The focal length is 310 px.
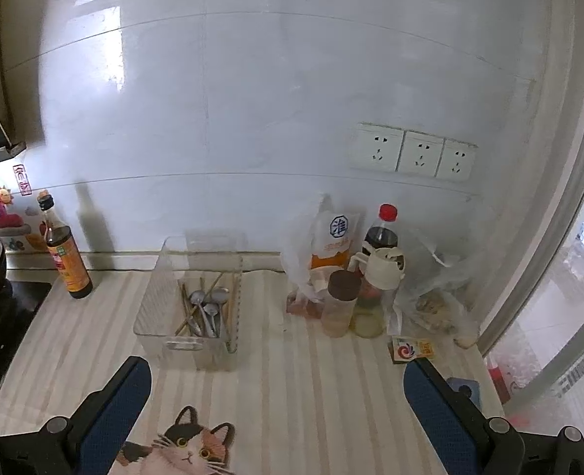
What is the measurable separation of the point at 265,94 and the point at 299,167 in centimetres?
14.6

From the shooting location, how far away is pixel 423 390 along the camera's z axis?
0.088m

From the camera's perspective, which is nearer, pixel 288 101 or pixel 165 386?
pixel 165 386

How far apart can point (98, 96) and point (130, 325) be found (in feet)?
1.416

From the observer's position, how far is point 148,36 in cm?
37.6

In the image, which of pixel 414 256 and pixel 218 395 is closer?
pixel 218 395

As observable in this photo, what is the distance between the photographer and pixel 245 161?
0.531 metres

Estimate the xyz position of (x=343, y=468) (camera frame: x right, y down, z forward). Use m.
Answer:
(0.077, 0.319, 0.333)

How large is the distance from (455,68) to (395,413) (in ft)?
1.965

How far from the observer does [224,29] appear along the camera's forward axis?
38.9 cm

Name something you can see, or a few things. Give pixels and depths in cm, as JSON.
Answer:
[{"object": "small box", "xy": [412, 348], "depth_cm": 50.8}, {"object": "spoons", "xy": [207, 310], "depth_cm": 55.6}]

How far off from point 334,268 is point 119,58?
529 mm

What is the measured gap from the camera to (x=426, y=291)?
540 millimetres

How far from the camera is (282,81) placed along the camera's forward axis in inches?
17.69

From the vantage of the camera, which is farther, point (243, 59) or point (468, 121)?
point (468, 121)

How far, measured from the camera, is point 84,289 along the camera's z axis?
544 mm

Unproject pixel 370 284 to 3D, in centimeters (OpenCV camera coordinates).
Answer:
(12.8, 7.5, 48.2)

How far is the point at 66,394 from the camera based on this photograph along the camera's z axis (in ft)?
1.187
